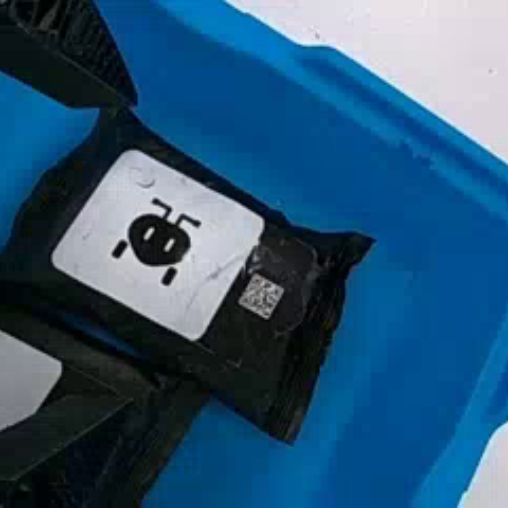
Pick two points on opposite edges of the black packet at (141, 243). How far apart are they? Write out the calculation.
Physical size ≈ 13.6 cm
Edges: (37, 189), (330, 340)
Size in pixels = √((330 − 37)² + (340 − 189)²) = 330 px
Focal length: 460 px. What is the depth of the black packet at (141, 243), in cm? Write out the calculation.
Distance = focal length × physical size / size in pixels = 460 × 13.6 / 330 = 19.0 cm
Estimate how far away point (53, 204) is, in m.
0.182
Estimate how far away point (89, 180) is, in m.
0.182
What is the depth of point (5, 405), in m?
0.166
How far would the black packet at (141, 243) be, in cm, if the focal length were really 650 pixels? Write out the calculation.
Distance = focal length × physical size / size in pixels = 650 × 13.6 / 330 = 26.8 cm
